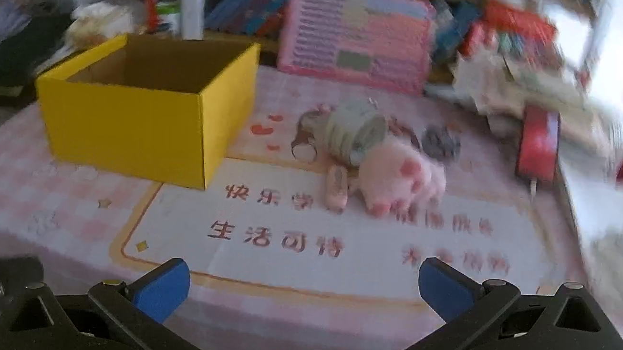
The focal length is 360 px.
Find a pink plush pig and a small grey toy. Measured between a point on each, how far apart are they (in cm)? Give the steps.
Pink plush pig: pixel (403, 176), depth ≈ 36.7 cm
Small grey toy: pixel (441, 141), depth ≈ 48.7 cm
Difference across the image ≈ 10.8 cm
Depth difference = 48.7 − 36.7 = 12.0 cm
Total distance = √(difference across the image² + depth difference²) = √(10.8² + 12.0²) = 16.1 cm
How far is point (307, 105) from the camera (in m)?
0.61
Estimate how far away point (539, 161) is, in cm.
48.9
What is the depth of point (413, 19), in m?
0.69
